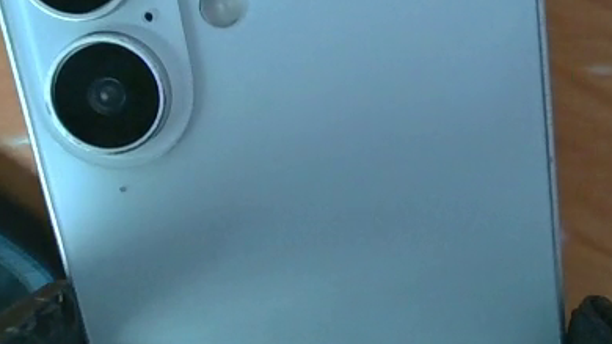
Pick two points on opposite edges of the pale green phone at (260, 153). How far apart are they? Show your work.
Physical size ≈ 6.9 cm
Edge pixels: (38, 170), (551, 132)
Apparent size = √((551 − 38)² + (170 − 132)²) = 514 px
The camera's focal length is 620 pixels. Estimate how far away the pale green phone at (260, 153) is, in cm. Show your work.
Depth = focal length × physical size ÷ apparent size = 620 × 6.9 ÷ 514 = 8.3 cm
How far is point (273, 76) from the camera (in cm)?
7.9
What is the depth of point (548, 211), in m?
0.082
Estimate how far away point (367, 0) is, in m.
0.077
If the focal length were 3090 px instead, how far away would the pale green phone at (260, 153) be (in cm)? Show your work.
Depth = focal length × physical size ÷ apparent size = 3090 × 6.9 ÷ 514 = 41.5 cm
